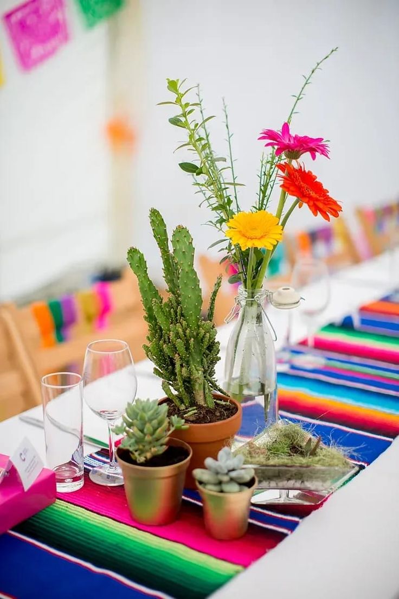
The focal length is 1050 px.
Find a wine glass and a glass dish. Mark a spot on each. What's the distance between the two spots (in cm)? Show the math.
Wine glass: pixel (108, 395), depth ≈ 130.8 cm
Glass dish: pixel (299, 483), depth ≈ 124.2 cm
Difference across the image ≈ 25.0 cm
Depth difference = 130.8 - 124.2 = 6.6 cm
Total distance = √(difference across the image² + depth difference²) = √(25.0² + 6.6²) = 25.9 cm
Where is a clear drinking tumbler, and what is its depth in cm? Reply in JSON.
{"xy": [64, 427], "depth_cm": 130.8}
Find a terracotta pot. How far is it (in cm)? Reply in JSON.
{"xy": [208, 438], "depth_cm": 127.4}
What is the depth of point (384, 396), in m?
1.620
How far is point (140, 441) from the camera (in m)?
1.206
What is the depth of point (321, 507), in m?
1.276
